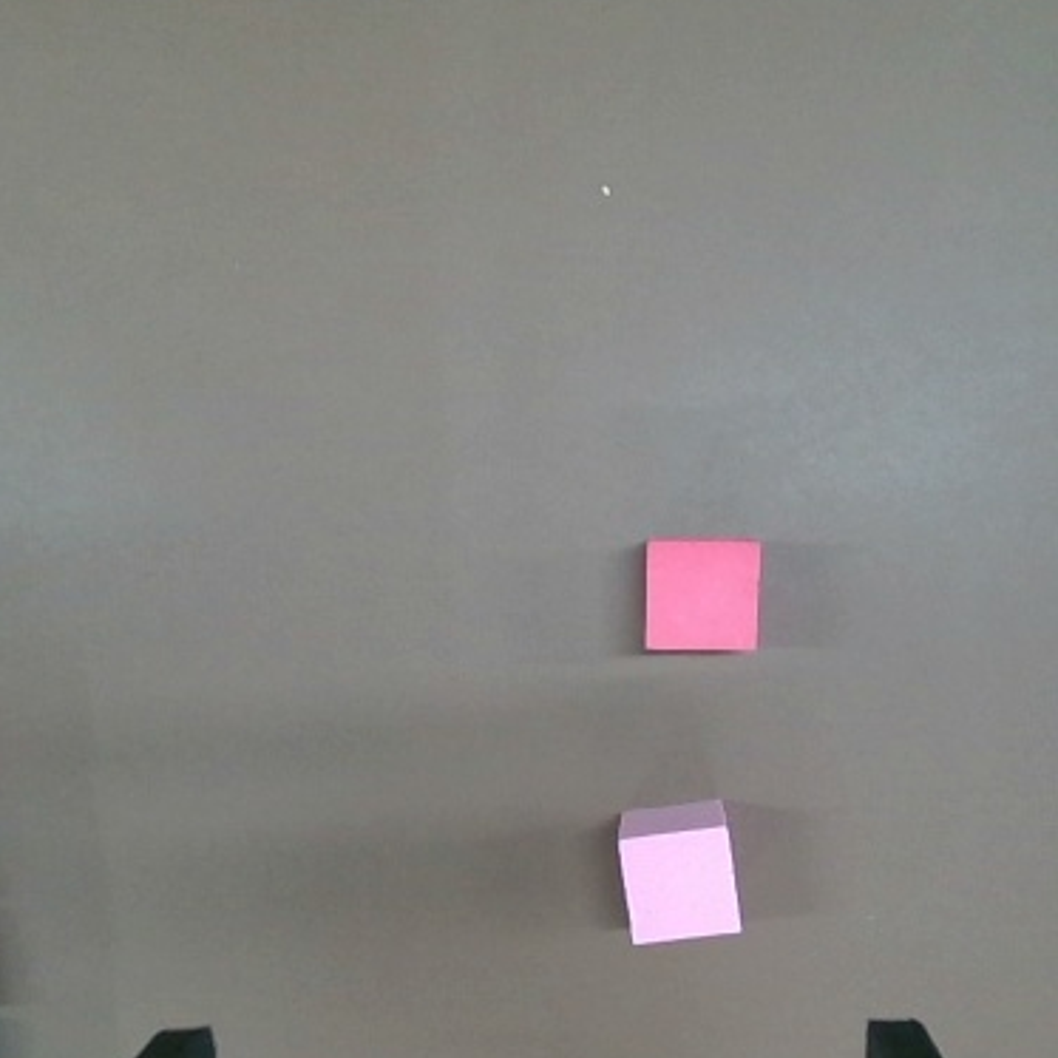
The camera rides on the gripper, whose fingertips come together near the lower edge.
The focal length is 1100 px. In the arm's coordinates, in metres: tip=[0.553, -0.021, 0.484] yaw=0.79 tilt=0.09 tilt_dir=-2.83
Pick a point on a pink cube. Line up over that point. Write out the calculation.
Pink cube: pixel (676, 852)
Where the gripper would land: (657, 681)
Error right in the image ≈ 0.011 m
Error up in the image ≈ -0.086 m
Image right, in the arm's axes = (cos(yaw), sin(yaw)) = (cos(0.79), sin(0.79)) = (0.704, 0.710)
Image up, in the arm's axes = (-sin(yaw), cos(yaw)) = (-0.710, 0.704)
Move = error right × image right + error up × image up = 0.011 × (0.704, 0.710) + (-0.086) × (-0.710, 0.704) = (0.069, -0.053) m
New position = tip + move = (0.553, -0.021) + (0.069, -0.053) = (0.622, -0.074) m
Distance to move = √(0.069² + (-0.053)²) = 0.087 m
Lined up already (within 0.02 m)? 0.087 ≥ 0.02, so no
